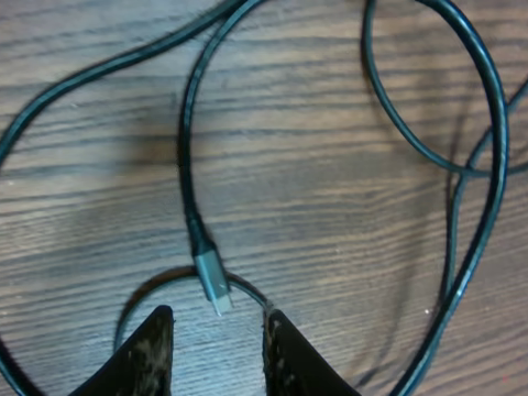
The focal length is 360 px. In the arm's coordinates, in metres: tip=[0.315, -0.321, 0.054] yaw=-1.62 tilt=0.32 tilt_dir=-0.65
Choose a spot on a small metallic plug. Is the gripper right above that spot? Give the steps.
Small metallic plug: pixel (207, 260)
Spot straight below the gripper: (195, 256)
Gap right in the image ≈ 0.005 m
Gap up in the image ≈ -0.001 m
Image right, in the arm's axes = (cos(yaw), sin(yaw)) = (cos(-1.62), sin(-1.62)) = (-0.049, -0.999)
Image up, in the arm's axes = (-sin(yaw), cos(yaw)) = (0.999, -0.049)
Move = gap right * image right + gap up * image up = 0.005 * (-0.049, -0.999) + (-0.001) * (0.999, -0.049) = (-0.001, -0.005) m
Goal = tip + move = (0.315, -0.321) + (-0.001, -0.005) = (0.314, -0.326) m
Length of the move = sqrt((-0.001)^2 + (-0.005)^2) = 0.005 m
Lined up (within 0.02 m)? 0.005 < 0.02, so yes
